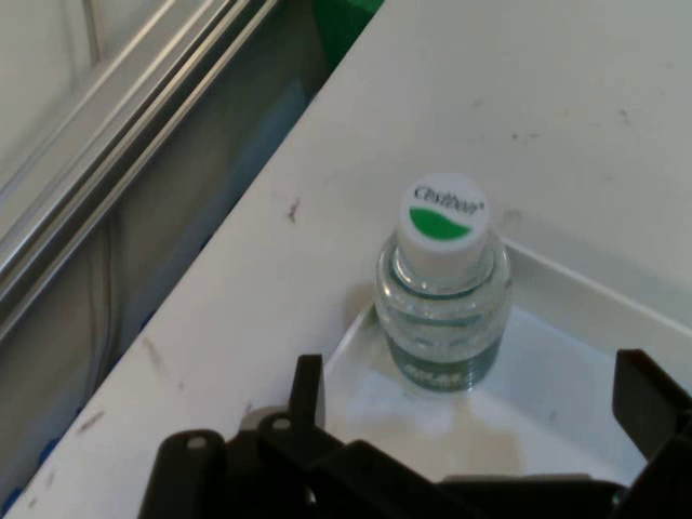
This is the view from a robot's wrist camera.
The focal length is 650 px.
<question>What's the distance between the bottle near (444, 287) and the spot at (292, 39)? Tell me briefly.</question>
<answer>They're about 0.593m apart.</answer>
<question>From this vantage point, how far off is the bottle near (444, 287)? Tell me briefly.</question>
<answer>Its depth is about 0.238m.</answer>
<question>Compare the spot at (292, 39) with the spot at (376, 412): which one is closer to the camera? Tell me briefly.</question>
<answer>the spot at (376, 412)</answer>
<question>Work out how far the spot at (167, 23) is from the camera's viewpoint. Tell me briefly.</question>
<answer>0.547m.</answer>
